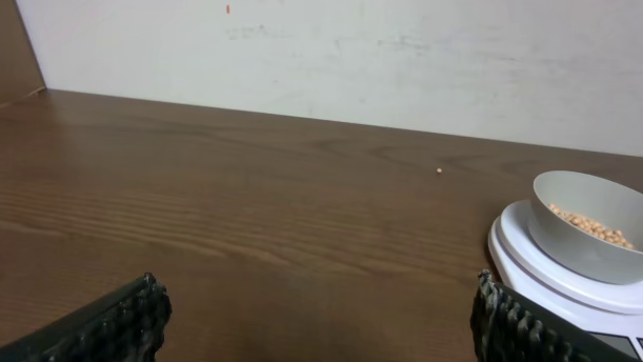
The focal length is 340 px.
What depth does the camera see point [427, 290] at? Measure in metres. Its depth is about 0.306 metres.
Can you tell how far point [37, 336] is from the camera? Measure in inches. Approximately 2.5 inches.
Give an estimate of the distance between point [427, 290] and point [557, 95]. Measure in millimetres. Estimated: 455 millimetres.
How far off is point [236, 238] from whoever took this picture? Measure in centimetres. Depth: 34.0 centimetres.
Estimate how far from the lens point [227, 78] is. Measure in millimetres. 585 millimetres from the camera.
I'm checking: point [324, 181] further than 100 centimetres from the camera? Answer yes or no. no
